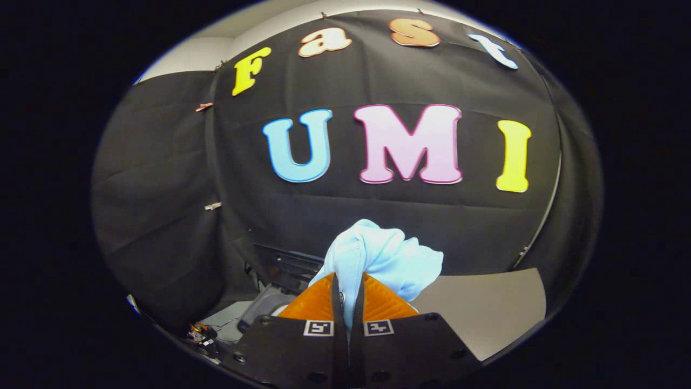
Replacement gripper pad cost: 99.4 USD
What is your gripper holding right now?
A light blue cloth

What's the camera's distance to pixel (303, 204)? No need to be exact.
around 0.74 m

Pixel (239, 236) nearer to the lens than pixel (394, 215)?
no

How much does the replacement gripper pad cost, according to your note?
The replacement gripper pad costs 99.4 USD.

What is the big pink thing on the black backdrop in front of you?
A letter M

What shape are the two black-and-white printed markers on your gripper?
The two printed markers are square.

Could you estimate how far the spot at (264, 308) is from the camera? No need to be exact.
around 0.47 m

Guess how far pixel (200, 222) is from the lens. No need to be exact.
around 0.75 m

